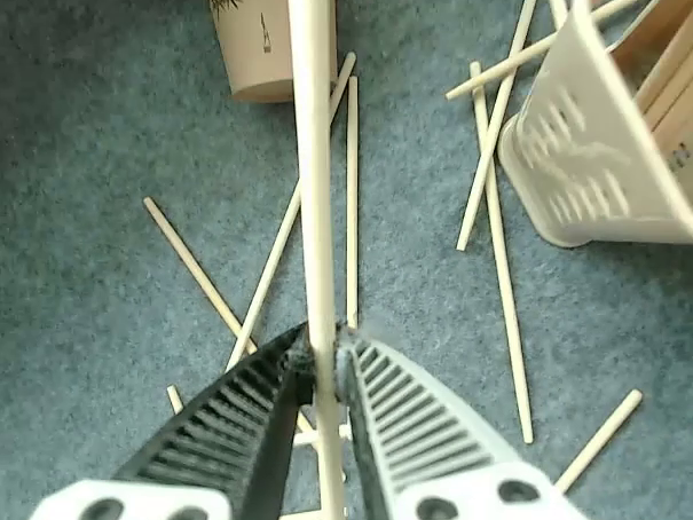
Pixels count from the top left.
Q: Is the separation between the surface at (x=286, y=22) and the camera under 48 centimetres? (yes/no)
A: Yes.
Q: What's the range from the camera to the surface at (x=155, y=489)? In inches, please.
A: 3.0 inches.
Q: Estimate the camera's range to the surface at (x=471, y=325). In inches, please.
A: 10.6 inches.
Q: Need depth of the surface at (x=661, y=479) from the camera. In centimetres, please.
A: 25.5 centimetres.
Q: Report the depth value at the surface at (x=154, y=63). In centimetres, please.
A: 30.0 centimetres.
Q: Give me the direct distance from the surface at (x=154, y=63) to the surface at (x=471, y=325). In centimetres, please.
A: 23.2 centimetres.
